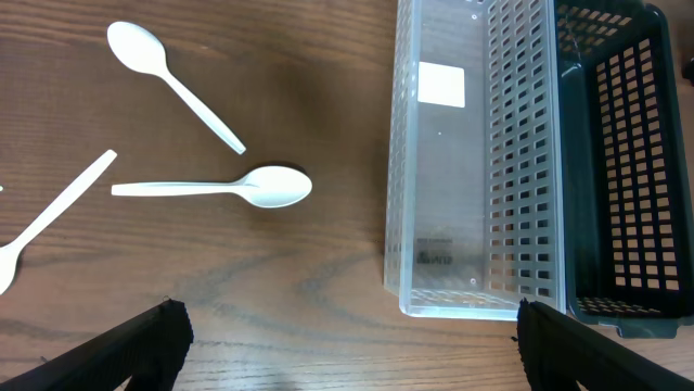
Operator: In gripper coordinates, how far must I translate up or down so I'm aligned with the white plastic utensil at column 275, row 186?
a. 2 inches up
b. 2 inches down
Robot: b
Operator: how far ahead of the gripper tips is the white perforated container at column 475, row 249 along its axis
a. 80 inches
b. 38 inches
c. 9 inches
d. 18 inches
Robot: c
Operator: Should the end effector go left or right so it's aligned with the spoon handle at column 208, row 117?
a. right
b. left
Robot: b
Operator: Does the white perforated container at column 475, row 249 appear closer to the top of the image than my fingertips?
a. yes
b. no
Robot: a
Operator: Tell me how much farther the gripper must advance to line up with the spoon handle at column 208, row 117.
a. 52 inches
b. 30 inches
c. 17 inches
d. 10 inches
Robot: d
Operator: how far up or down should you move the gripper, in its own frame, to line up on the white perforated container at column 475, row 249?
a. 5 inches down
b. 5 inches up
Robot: a
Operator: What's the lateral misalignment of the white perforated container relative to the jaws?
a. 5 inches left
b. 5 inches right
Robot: b
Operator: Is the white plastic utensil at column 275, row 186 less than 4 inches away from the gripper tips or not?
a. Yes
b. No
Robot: b
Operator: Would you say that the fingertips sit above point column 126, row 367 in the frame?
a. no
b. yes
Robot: b
